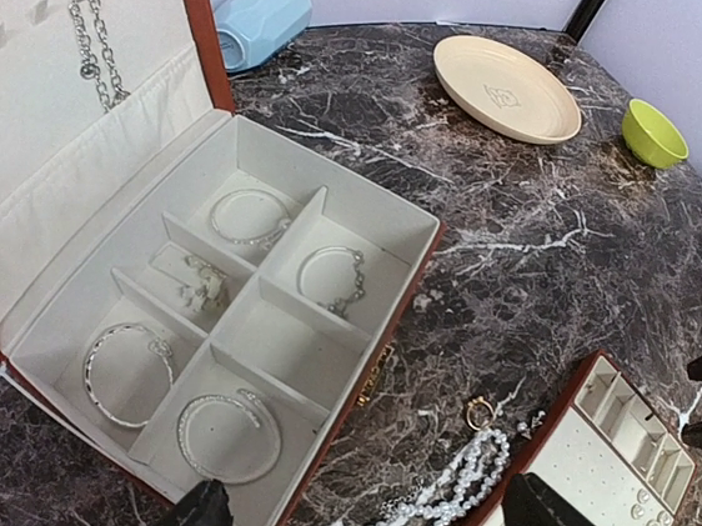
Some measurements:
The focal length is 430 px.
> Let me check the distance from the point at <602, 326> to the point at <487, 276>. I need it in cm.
about 12.4cm
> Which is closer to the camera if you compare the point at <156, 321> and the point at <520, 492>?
the point at <520, 492>
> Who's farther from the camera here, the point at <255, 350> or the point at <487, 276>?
the point at <487, 276>
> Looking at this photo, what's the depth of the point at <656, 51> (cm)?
about 60.1cm
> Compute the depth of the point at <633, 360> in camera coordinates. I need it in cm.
about 32.7cm
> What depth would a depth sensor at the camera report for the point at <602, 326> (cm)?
about 33.9cm
